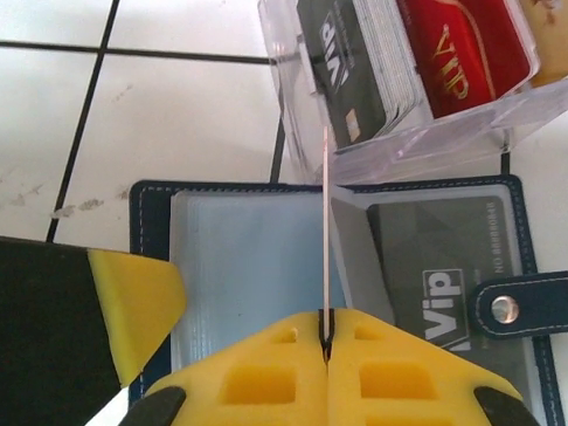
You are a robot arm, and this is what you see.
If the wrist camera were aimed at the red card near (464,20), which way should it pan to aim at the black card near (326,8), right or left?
Left
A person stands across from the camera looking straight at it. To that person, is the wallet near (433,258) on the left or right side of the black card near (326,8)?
Left
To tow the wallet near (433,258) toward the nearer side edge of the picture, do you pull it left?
No
